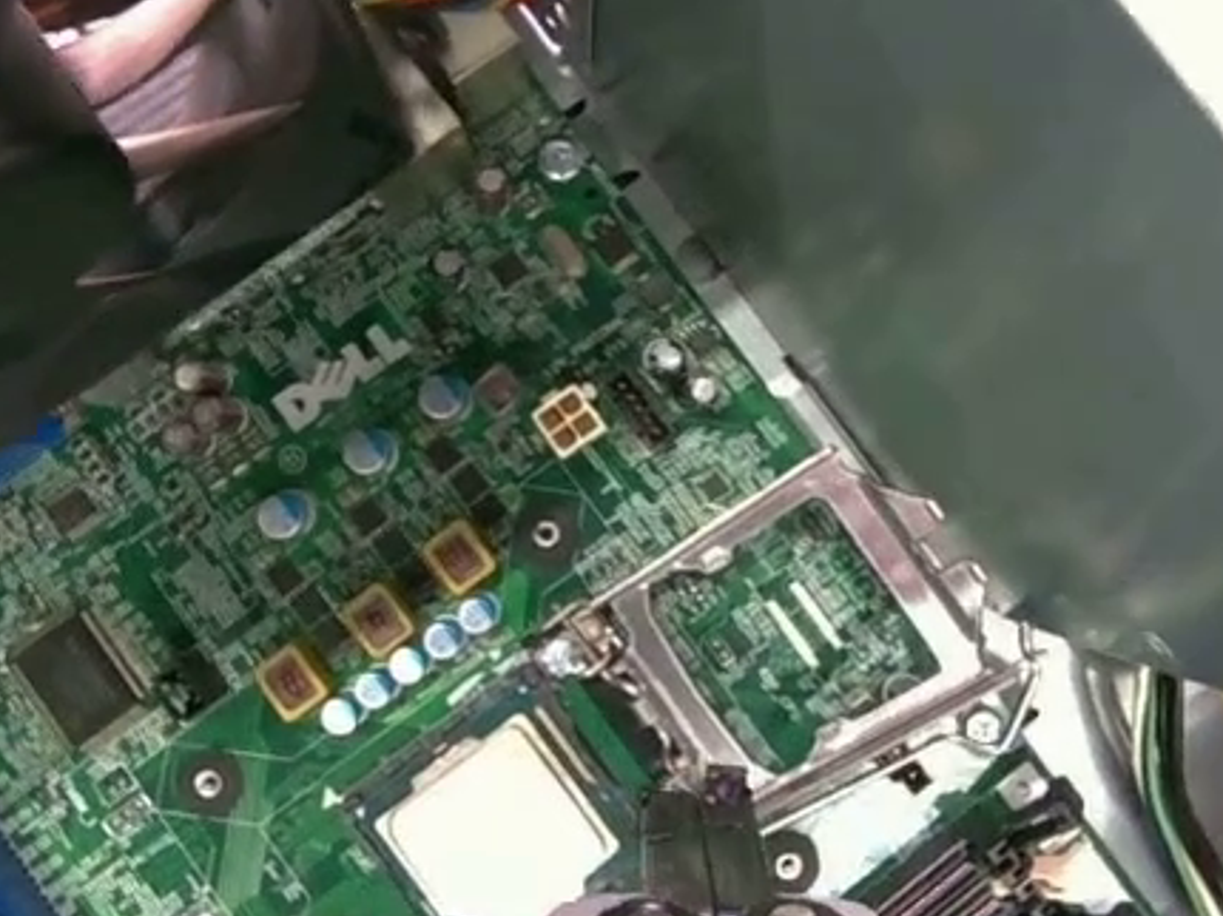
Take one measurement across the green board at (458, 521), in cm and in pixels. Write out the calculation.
True size ≈ 15.7 cm
Endpoints: (10, 838), (721, 336)
Size in pixels = sqrt((721 - 10)^2 + (838 - 336)^2) = 870 px
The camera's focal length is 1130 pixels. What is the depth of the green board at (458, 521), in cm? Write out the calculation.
Distance from the camera = focal length * true size / size in pixels = 1130 * 15.7 / 870 = 20.4 cm
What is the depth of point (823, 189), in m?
0.15
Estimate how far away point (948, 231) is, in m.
0.12
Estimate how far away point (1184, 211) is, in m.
0.08
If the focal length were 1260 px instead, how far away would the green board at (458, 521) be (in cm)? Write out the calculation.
Distance from the camera = focal length * true size / size in pixels = 1260 * 15.7 / 870 = 22.7 cm
